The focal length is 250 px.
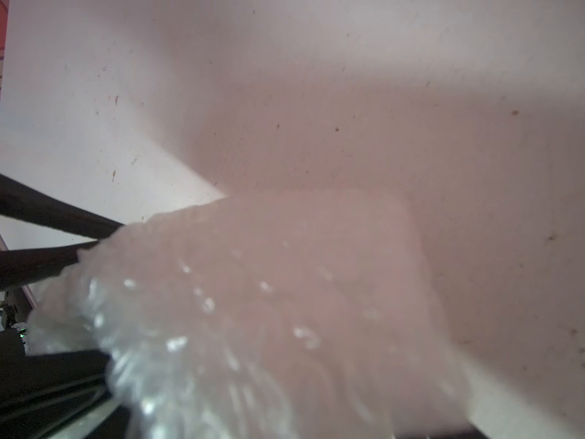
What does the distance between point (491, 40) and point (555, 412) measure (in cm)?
13.8

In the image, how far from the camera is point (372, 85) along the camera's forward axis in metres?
0.12

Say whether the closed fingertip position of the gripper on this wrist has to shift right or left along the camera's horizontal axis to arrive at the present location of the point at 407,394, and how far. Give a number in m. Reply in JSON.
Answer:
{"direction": "right", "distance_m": 0.036}

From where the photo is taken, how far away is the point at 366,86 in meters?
0.12

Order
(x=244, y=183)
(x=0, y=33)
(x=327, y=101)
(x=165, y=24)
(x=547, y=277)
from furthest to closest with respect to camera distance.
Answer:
(x=0, y=33)
(x=165, y=24)
(x=244, y=183)
(x=327, y=101)
(x=547, y=277)

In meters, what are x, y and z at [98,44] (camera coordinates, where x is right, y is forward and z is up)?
(-0.183, 0.229, 0.154)

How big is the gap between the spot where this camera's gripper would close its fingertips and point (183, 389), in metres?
0.04

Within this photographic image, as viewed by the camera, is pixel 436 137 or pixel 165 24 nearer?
pixel 436 137

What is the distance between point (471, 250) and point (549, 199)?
30 mm

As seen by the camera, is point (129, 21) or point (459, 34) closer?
point (459, 34)

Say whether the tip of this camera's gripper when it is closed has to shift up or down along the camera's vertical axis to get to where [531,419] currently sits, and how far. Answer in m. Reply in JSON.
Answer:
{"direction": "down", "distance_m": 0.024}

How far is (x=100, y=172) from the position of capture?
0.23m

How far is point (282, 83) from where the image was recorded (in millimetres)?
142

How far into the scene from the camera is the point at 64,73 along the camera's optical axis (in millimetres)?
264

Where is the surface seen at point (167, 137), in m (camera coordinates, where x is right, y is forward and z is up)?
(-0.097, 0.188, 0.059)

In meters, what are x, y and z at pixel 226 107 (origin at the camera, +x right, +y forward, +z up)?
(-0.044, 0.161, 0.069)

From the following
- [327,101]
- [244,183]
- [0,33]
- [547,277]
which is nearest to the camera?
[547,277]

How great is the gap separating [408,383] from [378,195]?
74 millimetres

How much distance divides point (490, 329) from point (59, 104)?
0.42m

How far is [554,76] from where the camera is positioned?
0.09m

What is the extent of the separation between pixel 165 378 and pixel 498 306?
0.13 metres

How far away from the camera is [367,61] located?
0.12 metres

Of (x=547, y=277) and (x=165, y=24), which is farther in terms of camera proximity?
(x=165, y=24)

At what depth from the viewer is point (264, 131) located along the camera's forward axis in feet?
0.49

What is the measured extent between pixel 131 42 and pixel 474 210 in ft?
0.90

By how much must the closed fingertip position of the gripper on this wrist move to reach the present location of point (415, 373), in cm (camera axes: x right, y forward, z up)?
(5.3, 1.0, -1.0)

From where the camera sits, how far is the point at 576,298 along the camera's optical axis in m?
0.09
